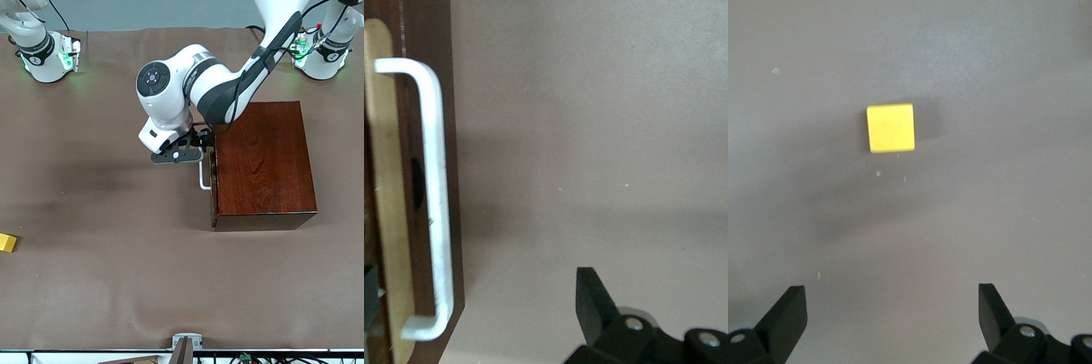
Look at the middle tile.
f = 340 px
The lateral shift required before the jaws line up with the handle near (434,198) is 2.5 cm left.
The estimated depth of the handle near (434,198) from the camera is 18.7 cm.
